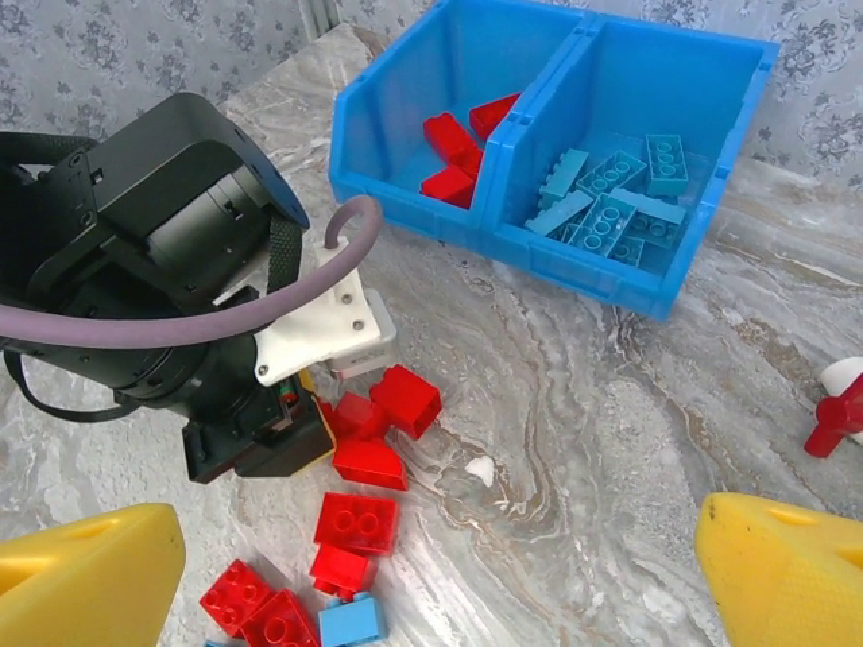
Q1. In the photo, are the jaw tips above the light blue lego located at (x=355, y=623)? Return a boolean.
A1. true

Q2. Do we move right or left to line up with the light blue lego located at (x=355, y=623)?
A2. left

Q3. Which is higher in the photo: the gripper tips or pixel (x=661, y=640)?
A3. the gripper tips

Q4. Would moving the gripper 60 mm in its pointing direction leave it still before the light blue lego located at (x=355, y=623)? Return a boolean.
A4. true

